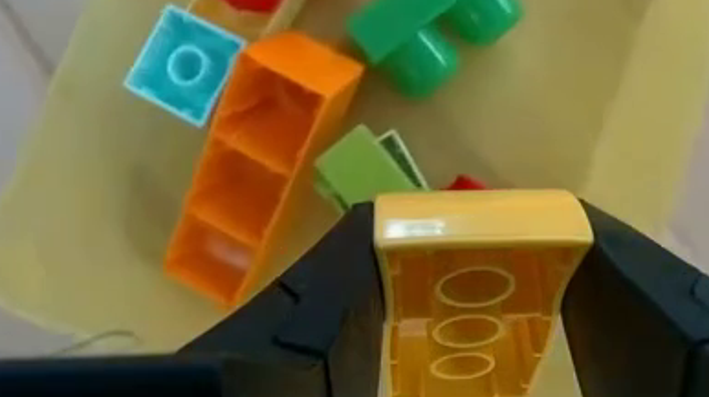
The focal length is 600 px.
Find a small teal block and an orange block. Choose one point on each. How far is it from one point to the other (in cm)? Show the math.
Small teal block: at (184, 64), depth ≈ 20.3 cm
Orange block: at (253, 165), depth ≈ 20.5 cm
Gap across the image ≈ 4.2 cm
Depth gap = 20.5 − 20.3 = 0.2 cm
Total distance = √(gap across the image² + depth gap²) = √(4.2² + 0.2²) = 4.2 cm
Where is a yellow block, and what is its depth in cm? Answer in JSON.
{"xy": [479, 293], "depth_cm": 9.5}
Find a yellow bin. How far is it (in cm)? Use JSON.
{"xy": [702, 10], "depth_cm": 25.1}
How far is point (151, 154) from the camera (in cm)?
24.2
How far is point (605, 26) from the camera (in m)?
0.250
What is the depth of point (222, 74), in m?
0.200
